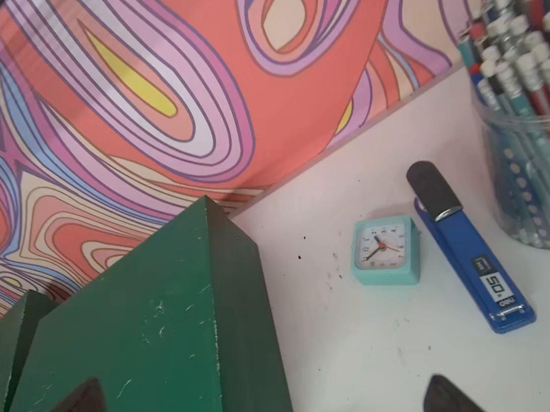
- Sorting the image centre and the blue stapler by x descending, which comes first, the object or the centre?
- the object
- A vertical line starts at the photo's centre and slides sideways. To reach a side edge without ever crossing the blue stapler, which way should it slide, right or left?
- left
